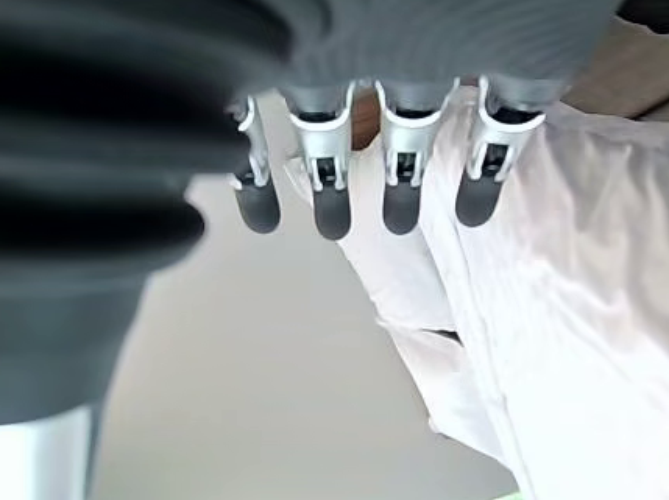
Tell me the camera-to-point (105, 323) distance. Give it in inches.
about 3.0 in
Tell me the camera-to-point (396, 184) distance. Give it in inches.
about 7.2 in
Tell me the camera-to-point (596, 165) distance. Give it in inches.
about 20.9 in
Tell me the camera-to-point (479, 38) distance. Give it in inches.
about 3.4 in
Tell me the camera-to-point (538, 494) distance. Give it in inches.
about 36.1 in
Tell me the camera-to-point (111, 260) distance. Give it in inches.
about 2.7 in
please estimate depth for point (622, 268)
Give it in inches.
about 16.2 in
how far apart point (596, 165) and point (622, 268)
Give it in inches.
about 6.4 in
